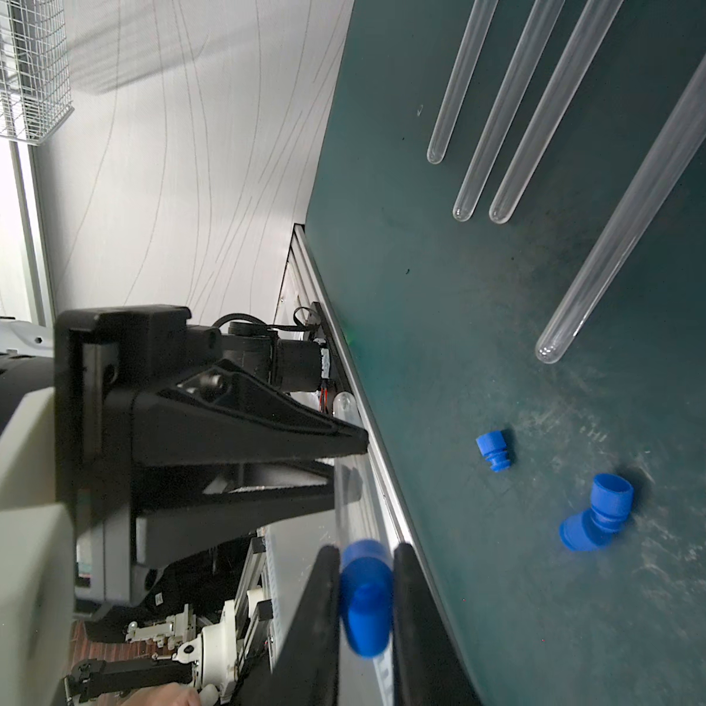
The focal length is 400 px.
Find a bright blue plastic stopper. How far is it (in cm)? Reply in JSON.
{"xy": [588, 530], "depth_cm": 17.7}
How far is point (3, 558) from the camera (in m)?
0.07
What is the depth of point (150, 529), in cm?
13.8
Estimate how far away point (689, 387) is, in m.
0.16
